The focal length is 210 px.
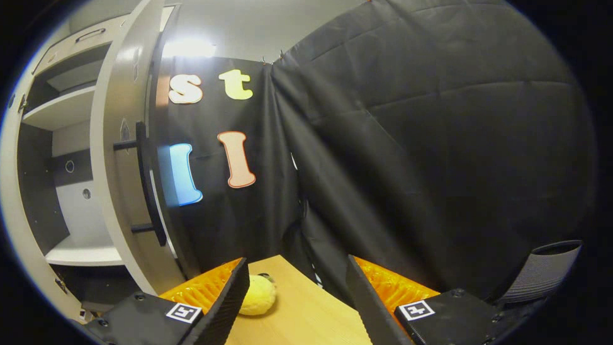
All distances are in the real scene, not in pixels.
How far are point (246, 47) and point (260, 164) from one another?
1.19m

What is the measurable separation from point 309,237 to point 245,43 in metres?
1.71

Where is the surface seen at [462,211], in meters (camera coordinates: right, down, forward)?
(0.475, 0.129, 0.464)

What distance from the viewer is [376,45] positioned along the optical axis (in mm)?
572

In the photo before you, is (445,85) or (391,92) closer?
(445,85)

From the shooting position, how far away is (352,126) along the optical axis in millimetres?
747

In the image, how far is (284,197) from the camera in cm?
100.8

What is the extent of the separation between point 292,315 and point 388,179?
2.012 feet

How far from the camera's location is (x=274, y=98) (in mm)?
1103

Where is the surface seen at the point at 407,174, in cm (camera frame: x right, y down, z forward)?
(33.8, 0.5, 61.0)

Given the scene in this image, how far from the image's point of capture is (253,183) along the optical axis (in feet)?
3.05

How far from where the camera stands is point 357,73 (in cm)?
67.6

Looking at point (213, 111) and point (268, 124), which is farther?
point (268, 124)

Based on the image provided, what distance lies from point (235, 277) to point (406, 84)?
0.70m

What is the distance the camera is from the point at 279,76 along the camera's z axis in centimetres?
107.0

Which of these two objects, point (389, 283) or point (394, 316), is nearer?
point (394, 316)

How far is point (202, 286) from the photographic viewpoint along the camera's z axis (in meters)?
0.09
